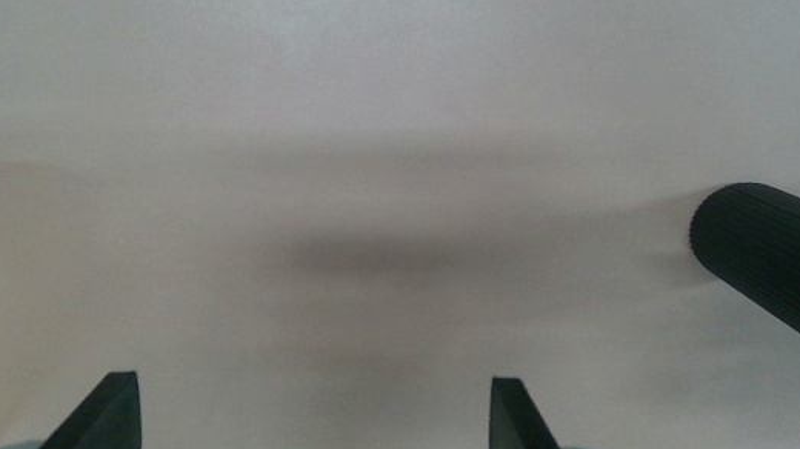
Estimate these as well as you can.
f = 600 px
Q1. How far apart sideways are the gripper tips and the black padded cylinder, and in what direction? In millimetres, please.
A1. right 328

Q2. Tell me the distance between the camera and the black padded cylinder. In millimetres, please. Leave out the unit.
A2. 446

